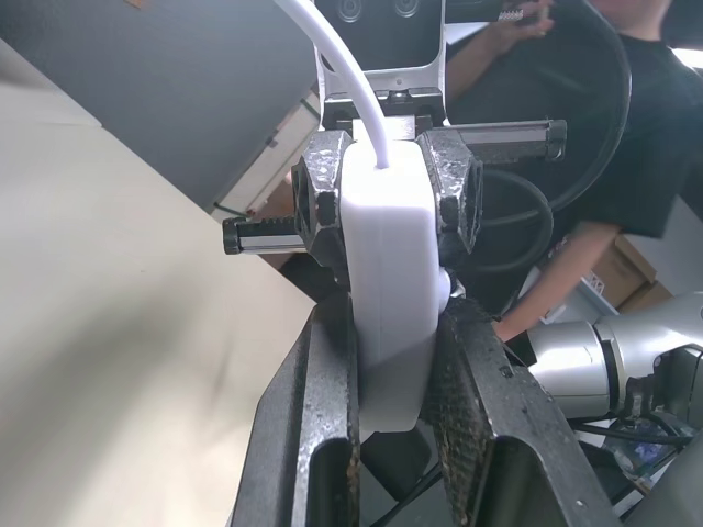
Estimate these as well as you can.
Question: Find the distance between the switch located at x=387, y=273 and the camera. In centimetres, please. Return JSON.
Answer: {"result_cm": 7.0}

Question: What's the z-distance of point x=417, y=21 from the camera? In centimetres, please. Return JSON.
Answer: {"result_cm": 14.4}

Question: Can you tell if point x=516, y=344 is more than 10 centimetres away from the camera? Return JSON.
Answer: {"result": true}

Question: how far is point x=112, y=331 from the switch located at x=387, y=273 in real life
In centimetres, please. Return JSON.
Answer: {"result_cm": 28.0}

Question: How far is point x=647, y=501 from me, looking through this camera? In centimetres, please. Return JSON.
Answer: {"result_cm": 27.1}

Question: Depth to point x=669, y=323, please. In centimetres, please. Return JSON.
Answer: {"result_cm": 28.7}

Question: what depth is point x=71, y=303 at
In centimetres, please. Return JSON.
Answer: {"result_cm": 28.4}

